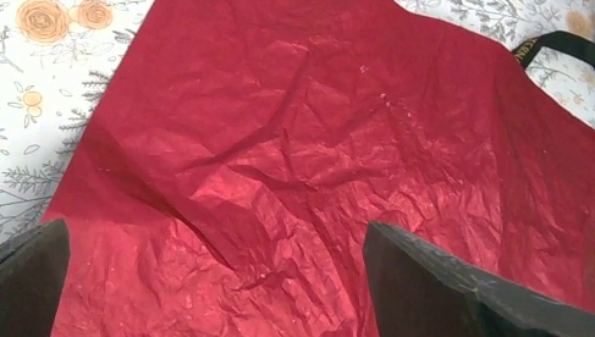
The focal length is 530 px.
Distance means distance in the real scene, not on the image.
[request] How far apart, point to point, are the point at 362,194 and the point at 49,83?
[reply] around 273 millimeters
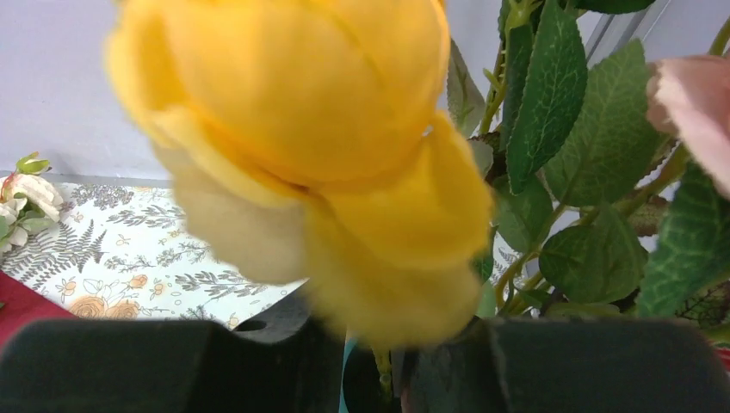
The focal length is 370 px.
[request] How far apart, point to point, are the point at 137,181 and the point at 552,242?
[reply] around 546 millimeters
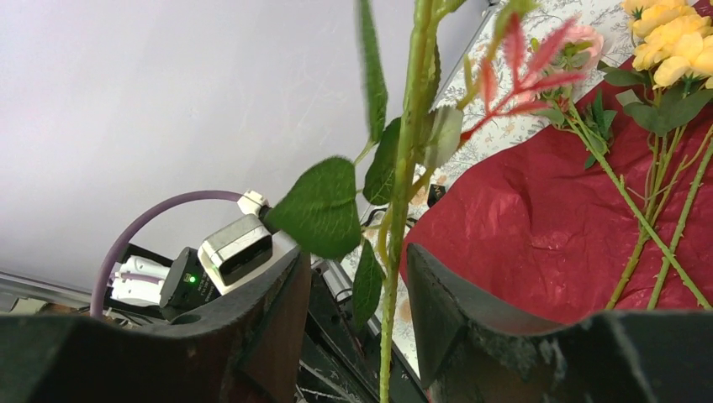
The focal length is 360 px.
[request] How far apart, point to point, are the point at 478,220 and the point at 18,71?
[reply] around 772 millimeters
